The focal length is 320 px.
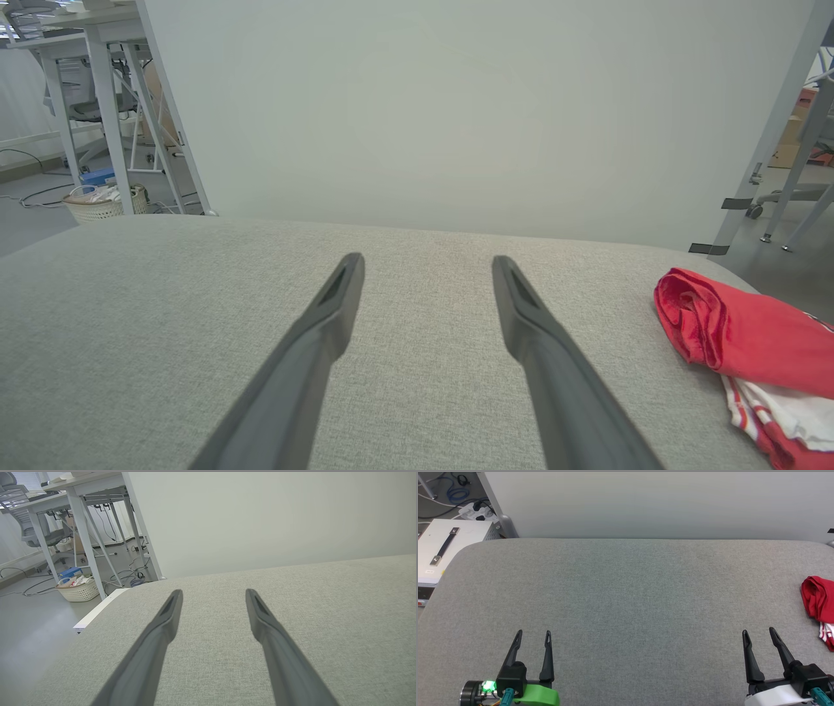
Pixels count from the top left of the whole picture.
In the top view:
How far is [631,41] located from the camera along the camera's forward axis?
1.562 feet

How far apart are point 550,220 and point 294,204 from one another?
60.2cm

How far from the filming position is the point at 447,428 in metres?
0.216

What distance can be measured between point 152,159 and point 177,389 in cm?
293.7

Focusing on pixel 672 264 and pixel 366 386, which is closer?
pixel 366 386

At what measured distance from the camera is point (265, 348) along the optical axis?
0.910ft

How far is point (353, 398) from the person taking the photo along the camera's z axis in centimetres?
23.6

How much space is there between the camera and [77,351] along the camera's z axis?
0.278m

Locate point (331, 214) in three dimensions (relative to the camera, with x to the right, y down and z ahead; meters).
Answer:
(-0.202, -0.049, 0.789)

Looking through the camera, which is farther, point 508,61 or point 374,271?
point 508,61

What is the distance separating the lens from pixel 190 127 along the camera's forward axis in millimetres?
786

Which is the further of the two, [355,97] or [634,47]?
[355,97]

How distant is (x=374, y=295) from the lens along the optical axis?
0.339 m

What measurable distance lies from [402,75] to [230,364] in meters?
0.537

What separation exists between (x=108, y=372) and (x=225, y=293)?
0.114m

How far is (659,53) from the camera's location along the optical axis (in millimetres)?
474

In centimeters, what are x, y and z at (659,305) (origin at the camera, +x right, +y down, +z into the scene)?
(24.5, 7.1, 31.1)

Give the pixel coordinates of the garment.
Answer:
[742, 333]
